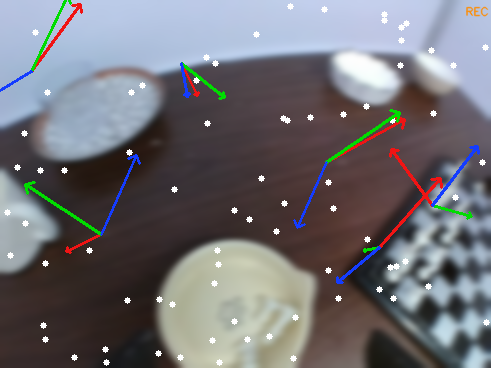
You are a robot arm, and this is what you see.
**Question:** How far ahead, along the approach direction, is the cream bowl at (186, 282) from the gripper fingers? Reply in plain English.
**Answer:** 12.8 cm from the fingertips.

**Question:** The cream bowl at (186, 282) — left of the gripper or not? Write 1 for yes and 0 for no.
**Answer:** 1

